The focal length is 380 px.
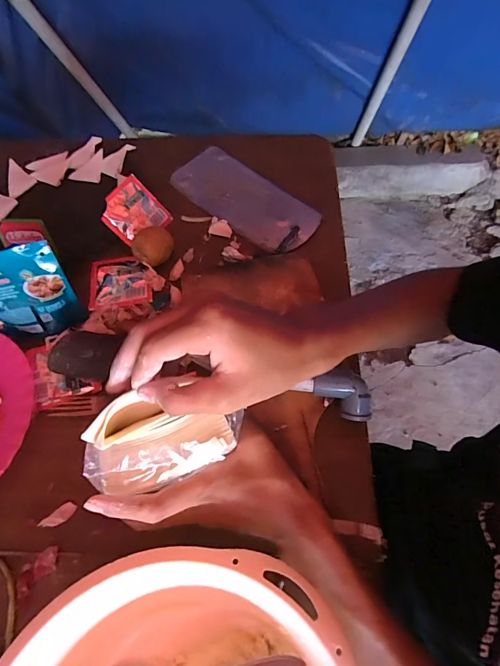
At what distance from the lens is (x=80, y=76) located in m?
1.165

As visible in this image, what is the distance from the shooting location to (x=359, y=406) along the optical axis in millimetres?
375

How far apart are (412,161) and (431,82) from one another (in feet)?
0.936

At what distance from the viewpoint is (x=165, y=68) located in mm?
1143

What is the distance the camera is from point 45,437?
388mm

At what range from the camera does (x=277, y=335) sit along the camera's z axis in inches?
9.80

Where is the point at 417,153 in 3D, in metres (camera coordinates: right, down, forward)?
(0.673, -0.723, 1.538)

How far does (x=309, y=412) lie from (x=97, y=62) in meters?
1.246

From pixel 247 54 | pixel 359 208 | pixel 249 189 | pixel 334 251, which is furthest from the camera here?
pixel 359 208

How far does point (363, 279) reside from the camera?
4.709 feet

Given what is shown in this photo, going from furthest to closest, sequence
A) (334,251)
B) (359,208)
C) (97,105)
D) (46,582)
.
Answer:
(359,208)
(97,105)
(334,251)
(46,582)

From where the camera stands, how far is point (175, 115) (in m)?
1.358

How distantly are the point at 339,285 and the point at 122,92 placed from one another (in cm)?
117.6

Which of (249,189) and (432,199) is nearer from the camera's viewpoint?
(249,189)

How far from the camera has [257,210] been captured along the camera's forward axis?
0.542m

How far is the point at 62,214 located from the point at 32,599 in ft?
1.640

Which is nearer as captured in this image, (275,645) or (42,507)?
(275,645)

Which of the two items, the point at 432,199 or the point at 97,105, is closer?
the point at 97,105

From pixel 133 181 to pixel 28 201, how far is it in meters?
0.189

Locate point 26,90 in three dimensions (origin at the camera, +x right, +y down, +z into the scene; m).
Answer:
(-0.633, -0.687, 1.081)

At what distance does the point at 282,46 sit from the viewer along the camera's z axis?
111.9 centimetres

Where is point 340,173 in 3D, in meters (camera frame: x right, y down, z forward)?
(0.368, -0.648, 1.558)

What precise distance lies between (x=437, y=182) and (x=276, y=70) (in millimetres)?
808
